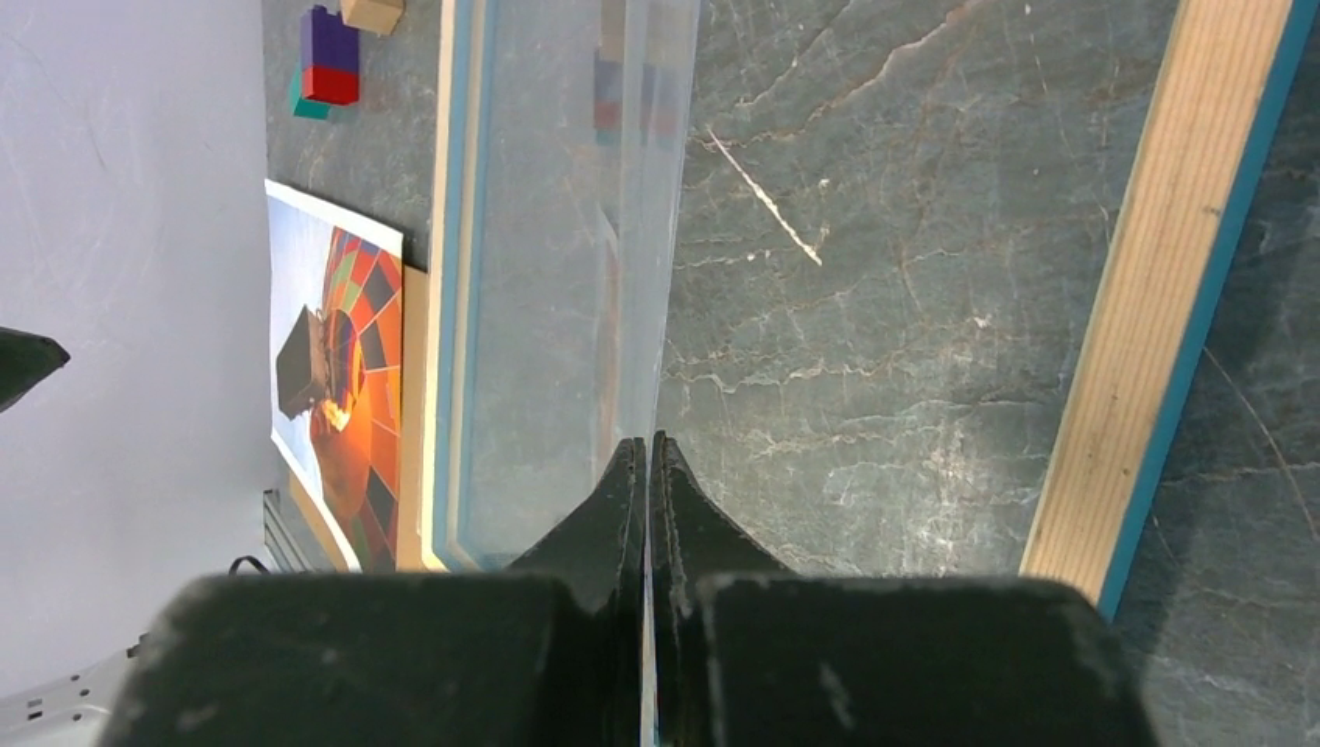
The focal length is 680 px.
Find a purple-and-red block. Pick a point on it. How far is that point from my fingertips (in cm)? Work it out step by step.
Where the fingertips would meet: at (649, 451), depth ≈ 15.0 cm
Purple-and-red block: at (332, 50), depth ≈ 48.5 cm
Ahead = object depth − fingertip depth = 48.5 − 15.0 = 33.5 cm
Right of the fingertips ≈ -23.4 cm
Down from the fingertips ≈ -25.3 cm
Total distance = √(ahead² + right² + down²) = √(33.5² + (-23.4)² + (-25.3)²) = 48.1 cm
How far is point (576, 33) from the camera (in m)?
0.288
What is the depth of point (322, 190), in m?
0.590
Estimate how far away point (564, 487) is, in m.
0.321
